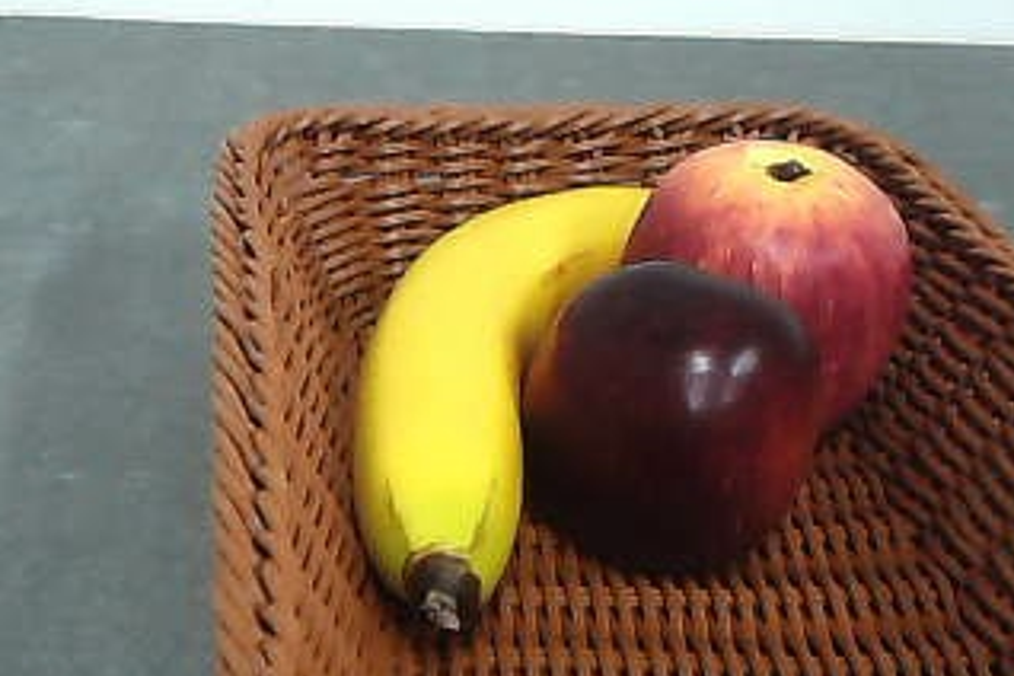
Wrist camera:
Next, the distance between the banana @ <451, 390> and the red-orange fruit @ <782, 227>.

9.2 centimeters

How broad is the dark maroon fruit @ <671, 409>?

6.1 centimeters

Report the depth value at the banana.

31.6 centimeters

